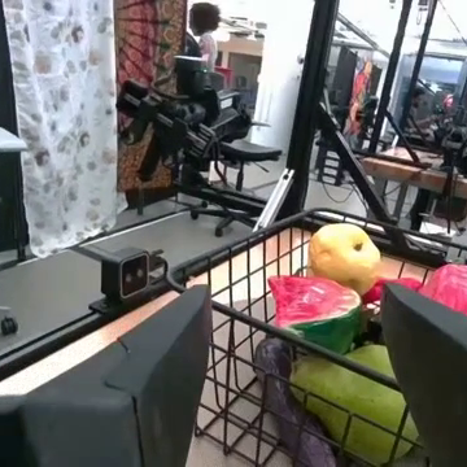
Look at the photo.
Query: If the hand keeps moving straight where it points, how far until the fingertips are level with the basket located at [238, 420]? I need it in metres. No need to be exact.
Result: Something like 0.15 m.
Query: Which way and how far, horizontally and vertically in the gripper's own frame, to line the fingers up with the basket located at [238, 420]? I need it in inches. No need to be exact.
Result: The gripper should go 1 in to the left and 8 in down.
